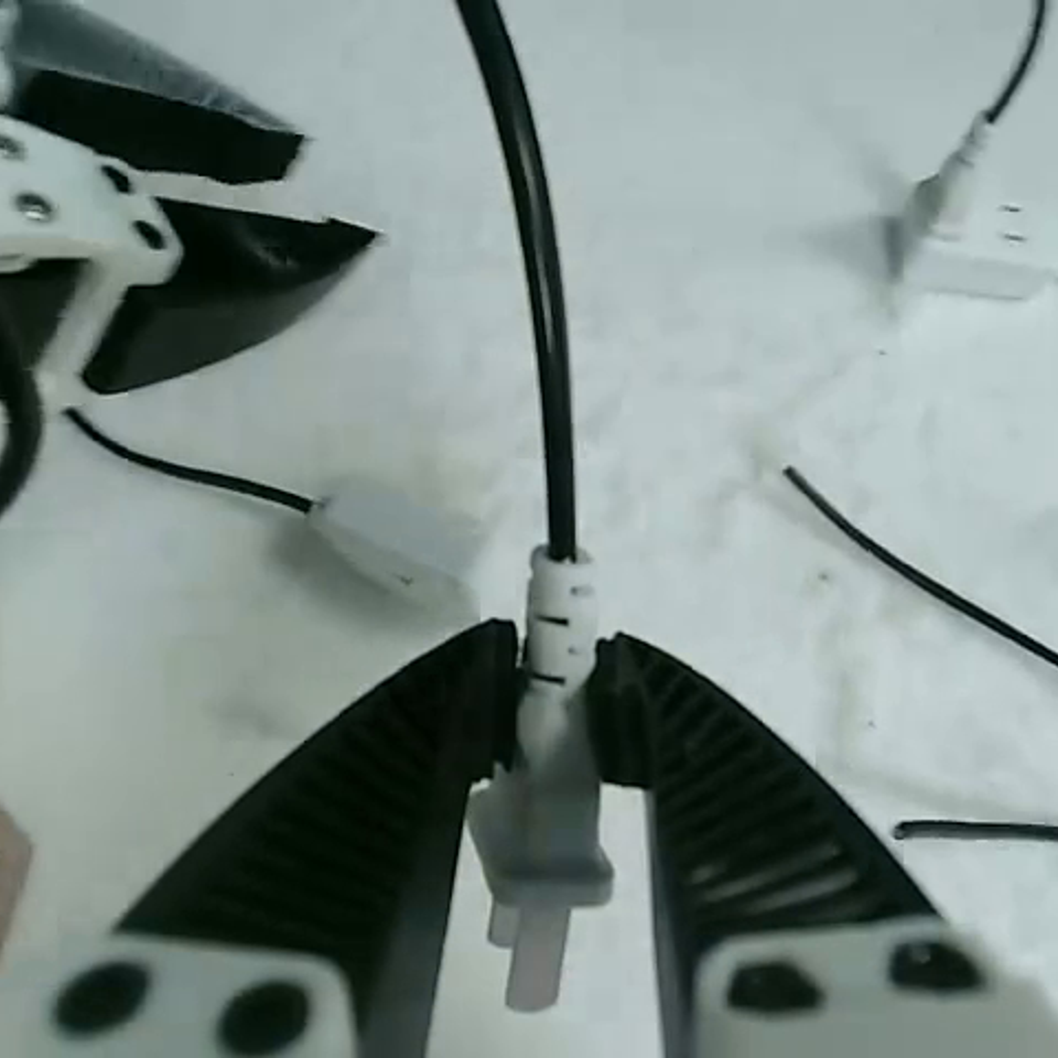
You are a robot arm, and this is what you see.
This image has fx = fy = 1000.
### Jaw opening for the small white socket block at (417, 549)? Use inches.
1.0

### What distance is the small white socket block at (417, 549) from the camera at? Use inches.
10.0

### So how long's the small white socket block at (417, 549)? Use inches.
1.7

